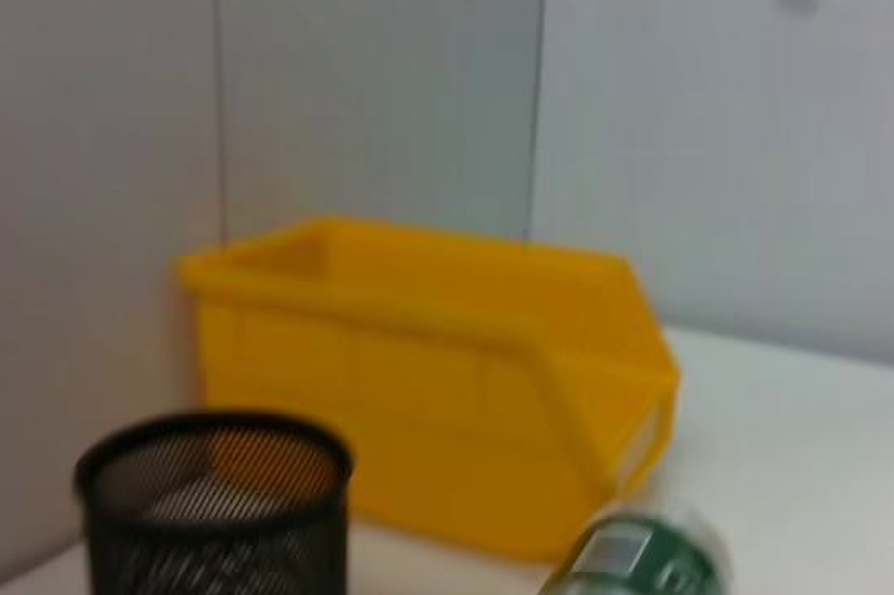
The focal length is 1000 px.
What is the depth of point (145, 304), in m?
0.473
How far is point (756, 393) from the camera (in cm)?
68.0
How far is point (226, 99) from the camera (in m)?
0.501
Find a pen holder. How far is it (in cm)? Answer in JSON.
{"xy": [213, 544], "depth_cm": 27.3}
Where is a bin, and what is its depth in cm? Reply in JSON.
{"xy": [428, 379], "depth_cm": 43.8}
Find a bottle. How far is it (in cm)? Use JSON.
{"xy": [617, 594], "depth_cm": 32.7}
